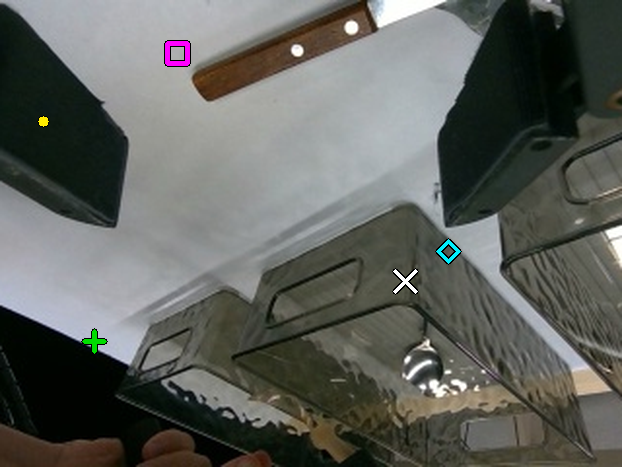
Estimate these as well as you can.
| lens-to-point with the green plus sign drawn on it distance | 0.526 m |
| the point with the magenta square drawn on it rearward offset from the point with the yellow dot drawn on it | 0.143 m |
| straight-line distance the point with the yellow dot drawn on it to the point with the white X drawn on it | 0.182 m |
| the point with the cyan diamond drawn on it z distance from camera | 0.271 m |
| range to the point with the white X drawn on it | 0.222 m |
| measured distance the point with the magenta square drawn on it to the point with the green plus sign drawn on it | 0.433 m |
